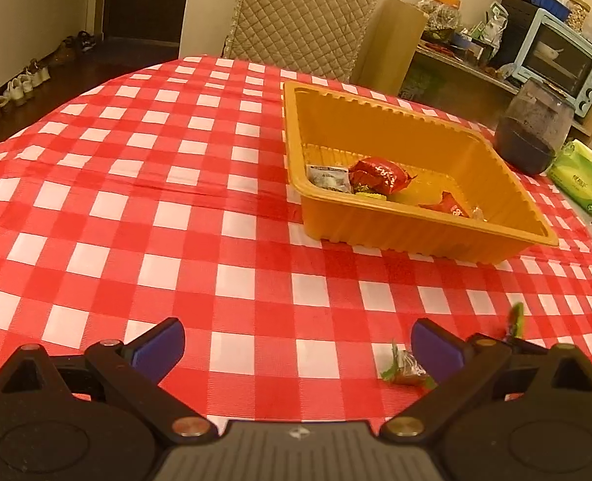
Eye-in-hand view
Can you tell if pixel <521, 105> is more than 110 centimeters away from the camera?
No.
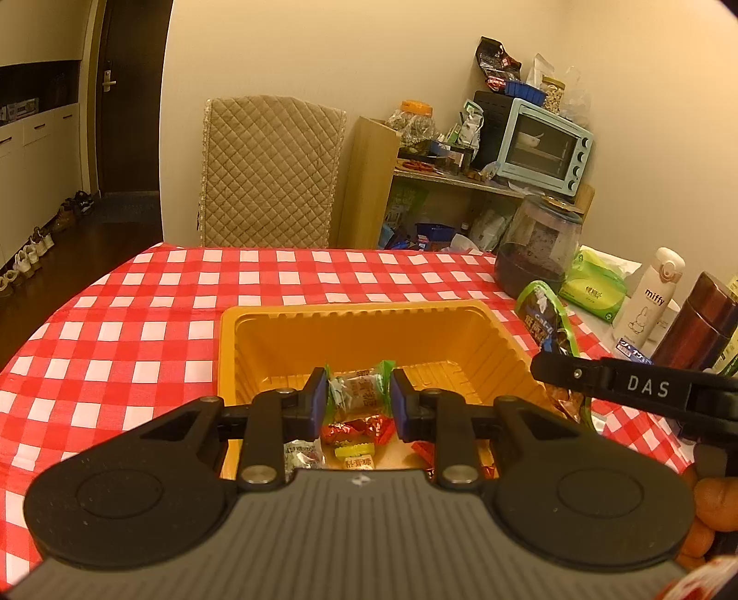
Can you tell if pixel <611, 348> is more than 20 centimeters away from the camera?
Yes.
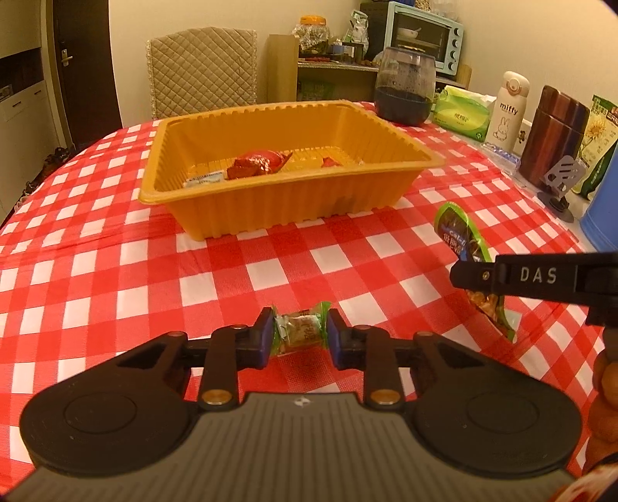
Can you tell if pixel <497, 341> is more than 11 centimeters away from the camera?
Yes.
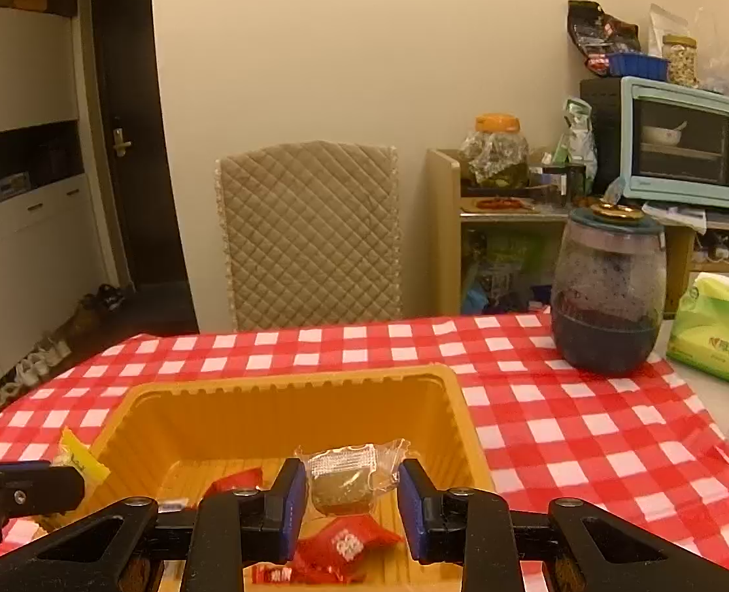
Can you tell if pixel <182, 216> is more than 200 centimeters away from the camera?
No.
